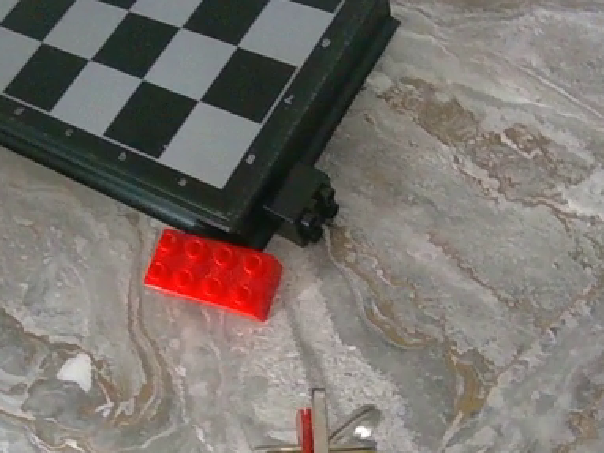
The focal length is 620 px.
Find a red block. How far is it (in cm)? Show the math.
Location: (231, 277)
Opposite edges: (155, 255), (274, 289)
Apparent size = √((274 - 155)² + (289 - 255)²) = 124 px
True size ≈ 6.5 cm
Depth = focal length · true size / apparent size = 620 · 6.5 / 124 = 32.5 cm
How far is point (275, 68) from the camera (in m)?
0.330
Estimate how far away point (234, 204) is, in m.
0.297
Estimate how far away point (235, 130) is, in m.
0.317
